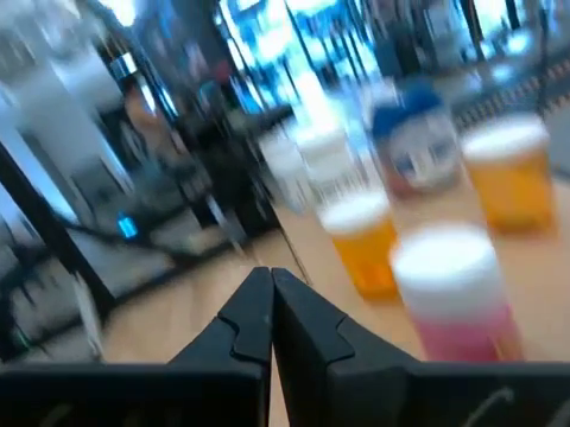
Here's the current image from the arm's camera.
Input: Is it true that the pink bottle at (444, 262) is closer to the camera than the cap at (354, 214)?
Output: Yes.
Input: Would the pink bottle at (444, 262) need a longer hook than the cap at (354, 214) to pull it in to the camera?
Output: No.
